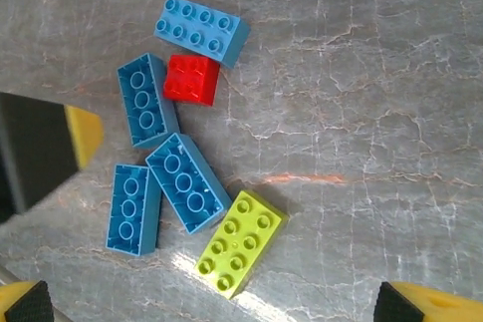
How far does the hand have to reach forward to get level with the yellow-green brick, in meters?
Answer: about 0.128 m
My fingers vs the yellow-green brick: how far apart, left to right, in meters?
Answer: 0.018 m to the right
